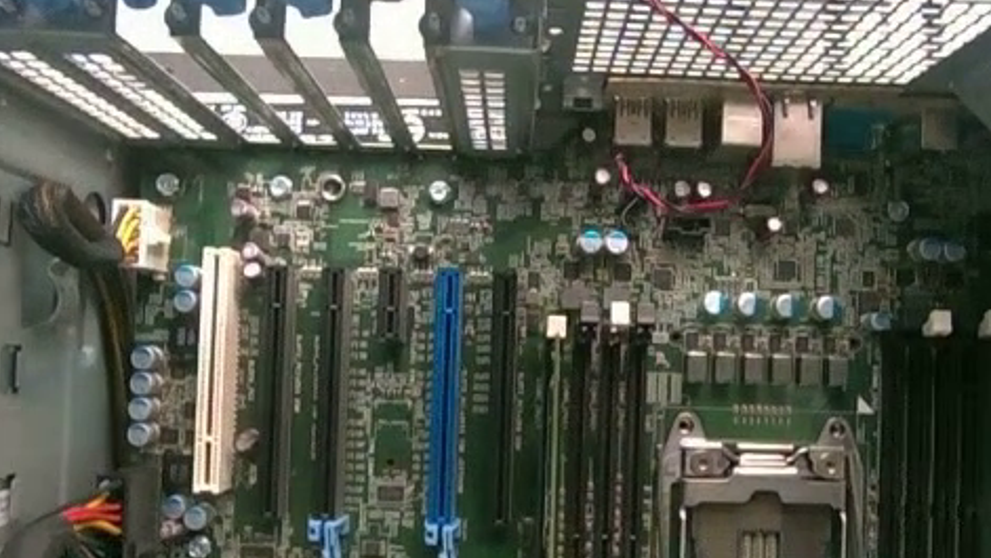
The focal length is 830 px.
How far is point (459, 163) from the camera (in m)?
0.31
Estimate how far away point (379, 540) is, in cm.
30.2
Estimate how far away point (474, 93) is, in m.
0.23
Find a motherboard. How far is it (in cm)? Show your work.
Position in the image: (457, 405)
Opposite edges: (148, 456), (983, 440)
Apparent size = √((983 − 148)² + (456 − 440)²) = 835 px
Real size ≈ 30.7 cm
Depth = focal length × real size ÷ apparent size = 830 × 30.7 ÷ 835 = 30.5 cm
